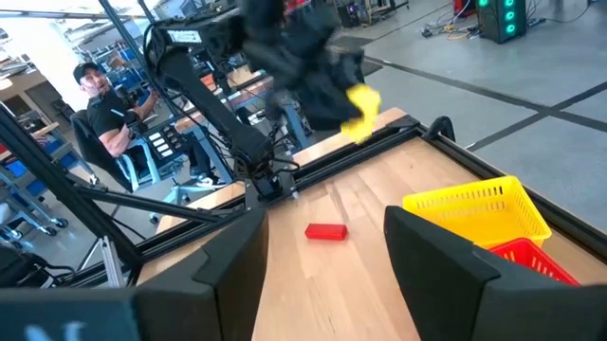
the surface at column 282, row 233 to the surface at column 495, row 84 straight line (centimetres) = 257.1
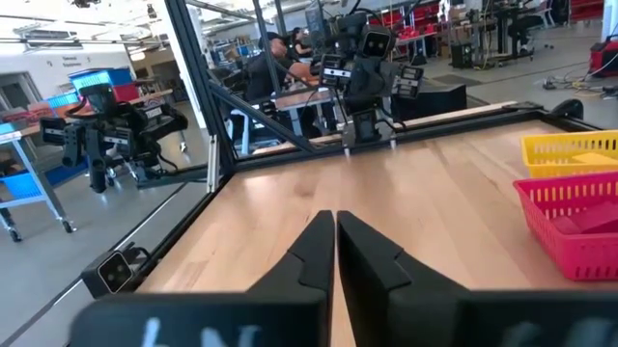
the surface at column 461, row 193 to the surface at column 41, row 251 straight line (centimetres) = 329.5
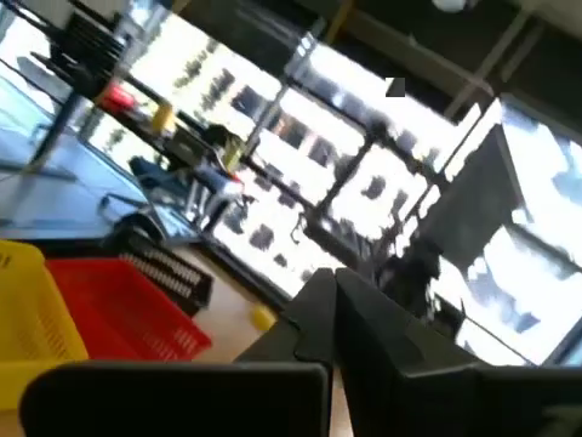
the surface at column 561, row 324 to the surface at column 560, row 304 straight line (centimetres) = 17.6
